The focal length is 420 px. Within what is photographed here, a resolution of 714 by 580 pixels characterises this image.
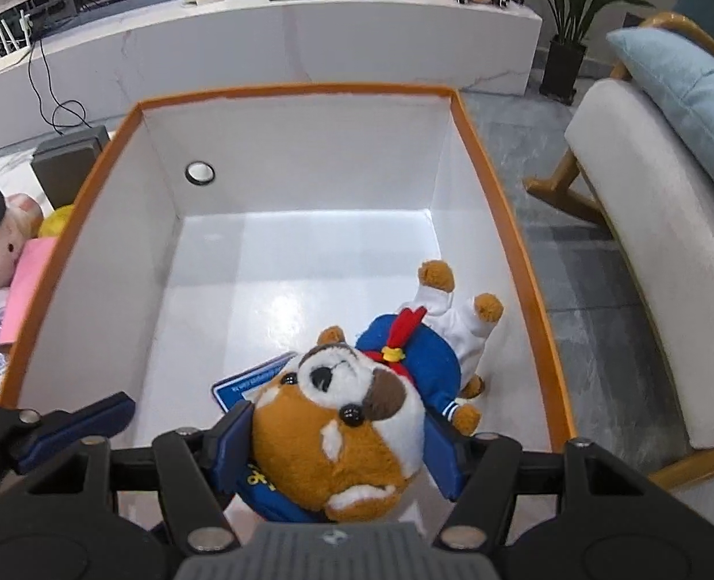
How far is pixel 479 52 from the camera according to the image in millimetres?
1157

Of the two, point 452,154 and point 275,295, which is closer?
point 452,154

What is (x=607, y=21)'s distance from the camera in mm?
1258

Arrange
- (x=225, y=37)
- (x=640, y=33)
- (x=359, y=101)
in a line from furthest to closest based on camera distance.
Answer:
(x=225, y=37)
(x=640, y=33)
(x=359, y=101)

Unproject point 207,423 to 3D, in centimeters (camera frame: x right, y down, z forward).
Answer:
(-8.9, 7.9, 23.9)

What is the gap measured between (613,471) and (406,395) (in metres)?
0.060

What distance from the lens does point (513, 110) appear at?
1.230m

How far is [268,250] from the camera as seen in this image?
31.6 cm

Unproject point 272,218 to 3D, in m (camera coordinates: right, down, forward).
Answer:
(-0.066, -0.057, 0.335)

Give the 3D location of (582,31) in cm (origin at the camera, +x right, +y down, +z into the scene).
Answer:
(76.0, -87.5, 111.3)

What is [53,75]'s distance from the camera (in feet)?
3.284

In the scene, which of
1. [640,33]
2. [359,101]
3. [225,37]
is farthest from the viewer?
[225,37]

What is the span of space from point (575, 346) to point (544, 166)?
54.6 cm

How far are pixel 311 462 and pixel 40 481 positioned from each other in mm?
69

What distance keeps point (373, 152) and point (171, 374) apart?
0.204 meters

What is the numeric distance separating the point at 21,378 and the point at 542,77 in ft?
5.428

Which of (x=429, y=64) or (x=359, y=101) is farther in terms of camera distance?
(x=429, y=64)

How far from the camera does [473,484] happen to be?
7.2 centimetres

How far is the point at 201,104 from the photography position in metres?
0.252

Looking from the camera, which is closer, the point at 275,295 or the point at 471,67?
the point at 275,295

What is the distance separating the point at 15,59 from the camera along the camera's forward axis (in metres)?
0.949

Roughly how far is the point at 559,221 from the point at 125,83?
4.254ft

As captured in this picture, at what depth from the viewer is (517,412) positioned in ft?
0.549
